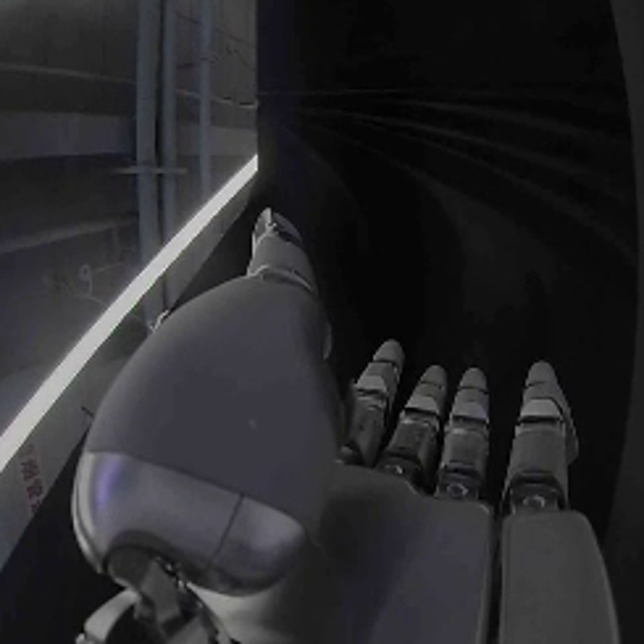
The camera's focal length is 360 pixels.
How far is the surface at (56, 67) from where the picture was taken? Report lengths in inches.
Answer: About 57.0 in
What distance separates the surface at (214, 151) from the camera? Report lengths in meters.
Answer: About 2.353 m
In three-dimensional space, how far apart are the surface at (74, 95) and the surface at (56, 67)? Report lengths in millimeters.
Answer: About 180 mm
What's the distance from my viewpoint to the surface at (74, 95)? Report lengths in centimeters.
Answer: About 159.5 cm
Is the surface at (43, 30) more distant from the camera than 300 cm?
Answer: No
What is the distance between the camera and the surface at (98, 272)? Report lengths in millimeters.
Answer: About 2008 mm
